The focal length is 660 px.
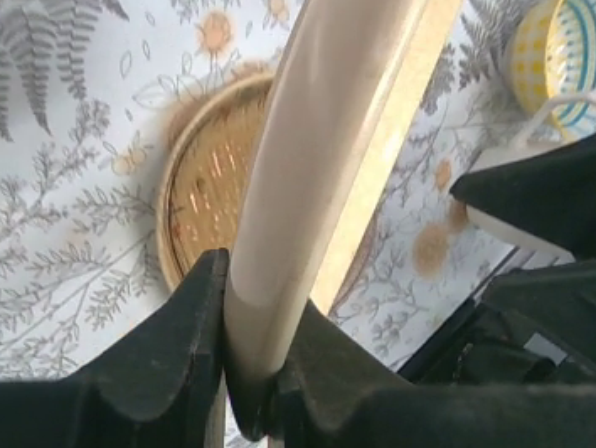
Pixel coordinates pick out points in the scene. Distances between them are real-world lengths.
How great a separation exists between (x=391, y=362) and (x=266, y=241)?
16.08 inches

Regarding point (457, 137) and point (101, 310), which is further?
point (457, 137)

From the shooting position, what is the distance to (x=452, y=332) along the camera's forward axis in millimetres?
534

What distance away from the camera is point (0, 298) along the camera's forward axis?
29.2cm

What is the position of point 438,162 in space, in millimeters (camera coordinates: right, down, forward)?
(101, -45, 485)

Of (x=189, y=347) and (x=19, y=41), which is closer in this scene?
(x=189, y=347)

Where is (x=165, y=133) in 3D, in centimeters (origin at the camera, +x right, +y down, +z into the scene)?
(-6.8, -4.6, 33.3)

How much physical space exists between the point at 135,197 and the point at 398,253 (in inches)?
8.35

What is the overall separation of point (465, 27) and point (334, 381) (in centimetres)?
44.7

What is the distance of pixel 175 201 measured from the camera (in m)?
0.33

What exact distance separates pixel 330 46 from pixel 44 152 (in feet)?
0.78

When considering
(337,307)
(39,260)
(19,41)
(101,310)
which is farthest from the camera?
(337,307)

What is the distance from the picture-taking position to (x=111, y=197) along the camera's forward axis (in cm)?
31.9

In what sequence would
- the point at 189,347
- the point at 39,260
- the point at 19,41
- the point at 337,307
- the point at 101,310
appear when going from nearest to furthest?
the point at 189,347
the point at 19,41
the point at 39,260
the point at 101,310
the point at 337,307

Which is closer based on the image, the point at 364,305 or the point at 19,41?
the point at 19,41

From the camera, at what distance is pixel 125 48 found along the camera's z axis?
310 millimetres

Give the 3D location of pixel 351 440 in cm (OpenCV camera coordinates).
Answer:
(0.3, 1.4, 4.3)

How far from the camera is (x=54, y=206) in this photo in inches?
11.85

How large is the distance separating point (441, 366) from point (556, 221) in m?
0.20

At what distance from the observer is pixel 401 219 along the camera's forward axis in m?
0.47

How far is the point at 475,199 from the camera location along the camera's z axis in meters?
0.35

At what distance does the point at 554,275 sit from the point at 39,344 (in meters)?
0.23

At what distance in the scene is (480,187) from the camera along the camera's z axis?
1.137ft
